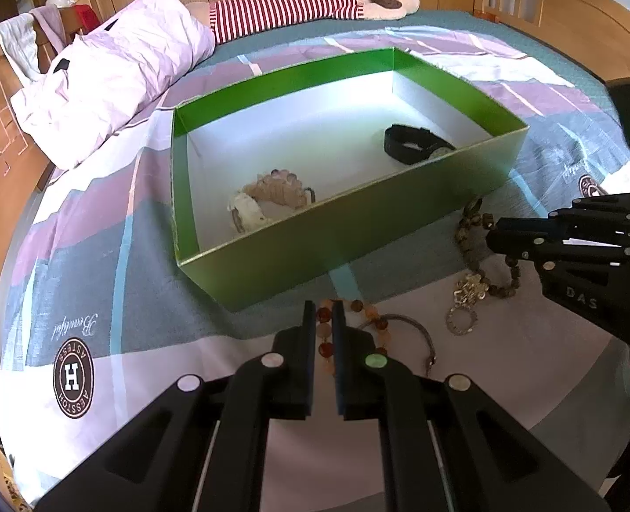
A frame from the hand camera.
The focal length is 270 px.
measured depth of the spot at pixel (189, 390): 65 mm
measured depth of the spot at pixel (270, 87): 244 mm
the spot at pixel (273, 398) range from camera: 69 mm
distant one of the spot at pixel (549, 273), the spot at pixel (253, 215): the spot at pixel (253, 215)
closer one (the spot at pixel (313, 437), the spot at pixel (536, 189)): the spot at pixel (313, 437)
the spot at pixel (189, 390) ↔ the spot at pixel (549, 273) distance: 157 mm
